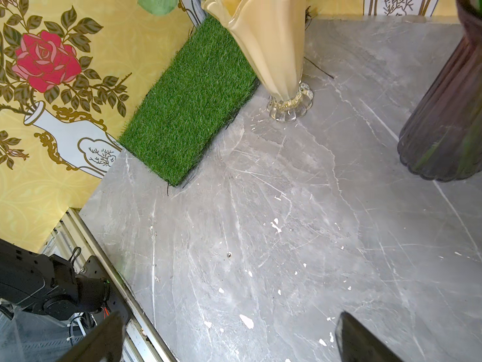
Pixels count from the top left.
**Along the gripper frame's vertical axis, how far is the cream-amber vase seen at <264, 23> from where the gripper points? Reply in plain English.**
Offset is 143mm up.

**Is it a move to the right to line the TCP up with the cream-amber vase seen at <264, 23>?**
Yep

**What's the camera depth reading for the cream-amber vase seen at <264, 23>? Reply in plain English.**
It's about 264mm away.

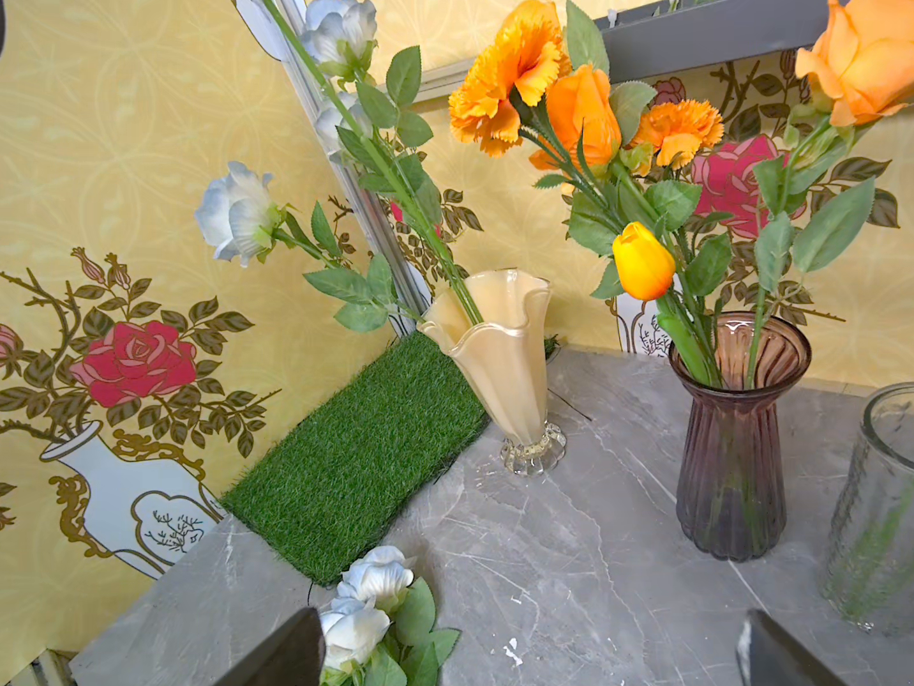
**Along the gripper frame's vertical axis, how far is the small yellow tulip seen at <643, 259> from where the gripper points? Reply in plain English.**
Offset is 36mm up.

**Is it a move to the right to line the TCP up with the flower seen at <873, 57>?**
Yep

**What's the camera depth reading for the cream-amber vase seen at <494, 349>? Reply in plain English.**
It's about 427mm away.

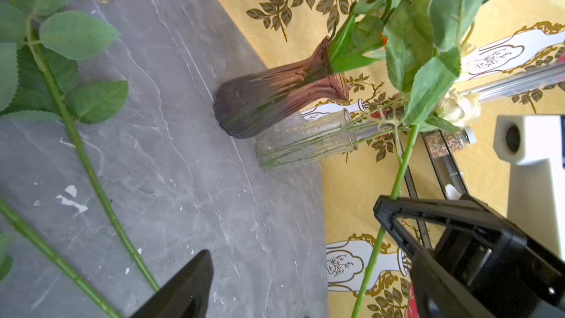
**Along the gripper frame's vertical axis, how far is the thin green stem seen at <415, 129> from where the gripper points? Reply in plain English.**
Offset is 10mm up.

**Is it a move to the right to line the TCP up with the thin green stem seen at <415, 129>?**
Yep

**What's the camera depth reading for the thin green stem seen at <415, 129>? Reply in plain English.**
It's about 178mm away.

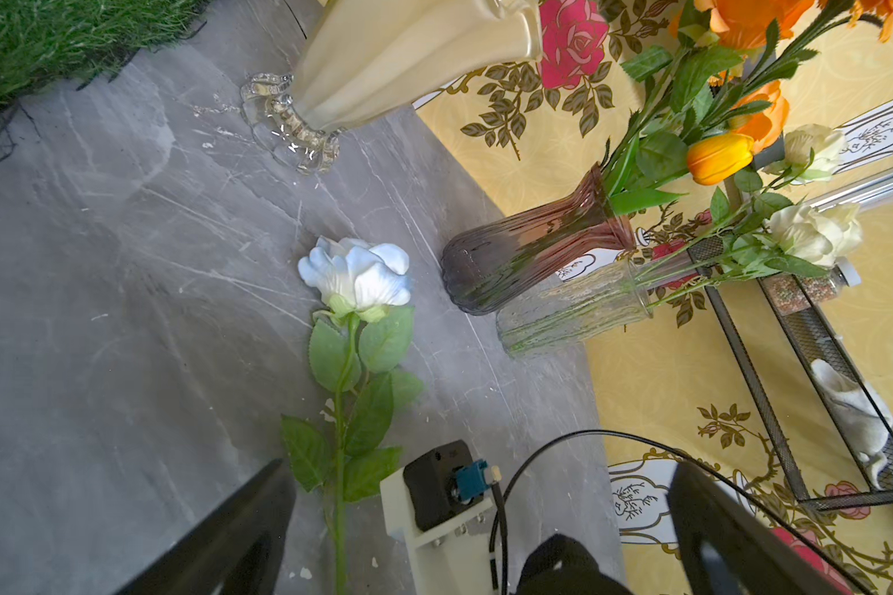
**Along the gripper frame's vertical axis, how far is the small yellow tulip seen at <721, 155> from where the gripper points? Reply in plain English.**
Offset is 26mm up.

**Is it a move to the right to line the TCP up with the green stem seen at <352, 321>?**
Nope

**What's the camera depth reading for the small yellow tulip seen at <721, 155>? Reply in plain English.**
It's about 297mm away.

